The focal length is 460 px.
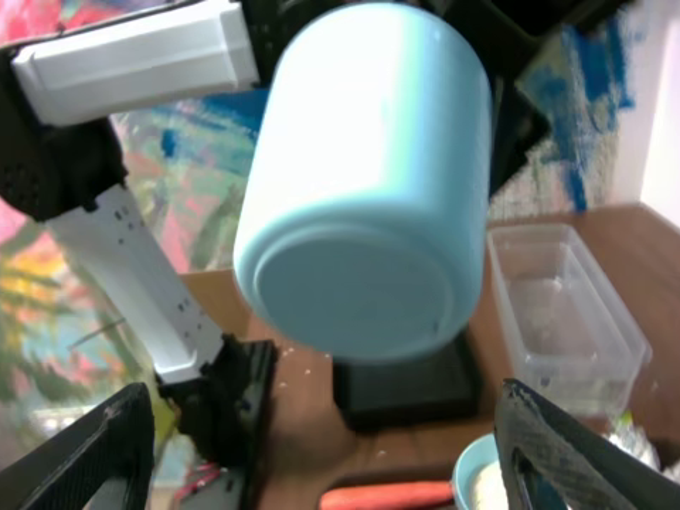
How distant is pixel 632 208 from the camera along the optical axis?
0.964 metres

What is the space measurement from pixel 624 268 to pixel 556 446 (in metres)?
0.855

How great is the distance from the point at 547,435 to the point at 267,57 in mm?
263

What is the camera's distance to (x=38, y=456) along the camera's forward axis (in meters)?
0.060

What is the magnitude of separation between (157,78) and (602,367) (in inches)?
19.77

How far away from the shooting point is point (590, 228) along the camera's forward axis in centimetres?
92.3

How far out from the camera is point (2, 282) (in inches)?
44.63

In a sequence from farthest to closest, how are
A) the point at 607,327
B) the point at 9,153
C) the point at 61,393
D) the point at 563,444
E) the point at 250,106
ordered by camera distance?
the point at 61,393 → the point at 250,106 → the point at 607,327 → the point at 9,153 → the point at 563,444

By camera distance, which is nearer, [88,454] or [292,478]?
[88,454]

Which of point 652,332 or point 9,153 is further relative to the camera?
point 652,332

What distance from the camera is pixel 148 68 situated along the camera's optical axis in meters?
0.296

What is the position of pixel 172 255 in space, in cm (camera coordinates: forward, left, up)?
(109.1, 40.2, -0.2)

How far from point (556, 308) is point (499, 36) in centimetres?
61.0

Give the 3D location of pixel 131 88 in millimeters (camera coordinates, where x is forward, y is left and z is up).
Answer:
(306, 141, 113)

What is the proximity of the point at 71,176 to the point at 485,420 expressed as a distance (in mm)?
370

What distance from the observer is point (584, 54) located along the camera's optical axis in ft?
2.828

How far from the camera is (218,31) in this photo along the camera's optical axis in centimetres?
27.3

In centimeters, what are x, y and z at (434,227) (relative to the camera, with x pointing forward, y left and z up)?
(11.1, -2.3, 0.7)

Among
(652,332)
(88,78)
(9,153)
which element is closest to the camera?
(88,78)

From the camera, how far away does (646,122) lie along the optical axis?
91.7 centimetres

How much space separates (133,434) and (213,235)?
1.018m

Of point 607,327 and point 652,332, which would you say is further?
point 652,332

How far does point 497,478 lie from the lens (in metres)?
0.085
